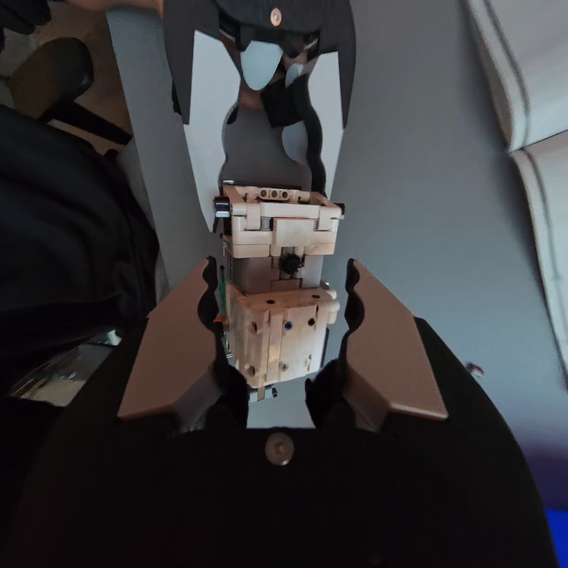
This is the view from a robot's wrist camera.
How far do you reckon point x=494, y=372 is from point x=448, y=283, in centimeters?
approx 8 cm
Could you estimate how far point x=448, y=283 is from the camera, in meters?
0.19 m from the camera.
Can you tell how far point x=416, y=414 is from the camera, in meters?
Roughly 0.06 m from the viewpoint.
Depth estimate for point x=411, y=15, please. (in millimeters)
It's about 171 mm away.
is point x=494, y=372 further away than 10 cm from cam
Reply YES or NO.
YES
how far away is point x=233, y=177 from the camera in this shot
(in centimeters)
I'd estimate 25 cm.
